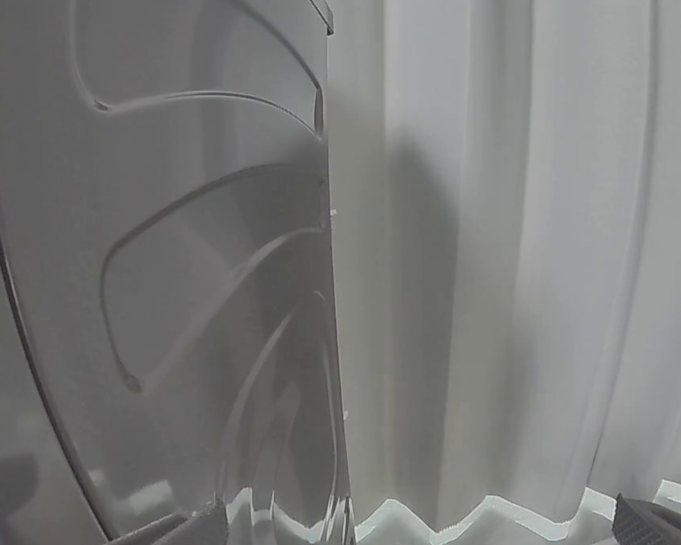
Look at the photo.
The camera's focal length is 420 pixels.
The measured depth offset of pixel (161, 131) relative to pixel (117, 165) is 0.8 in.
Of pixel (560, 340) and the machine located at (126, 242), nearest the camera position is the machine located at (126, 242).
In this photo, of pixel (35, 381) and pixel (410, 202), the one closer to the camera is pixel (35, 381).
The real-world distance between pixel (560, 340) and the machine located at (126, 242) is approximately 25.2 in.
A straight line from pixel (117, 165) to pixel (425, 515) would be 31.3 in long.
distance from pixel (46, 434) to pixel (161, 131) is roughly 3.8 in
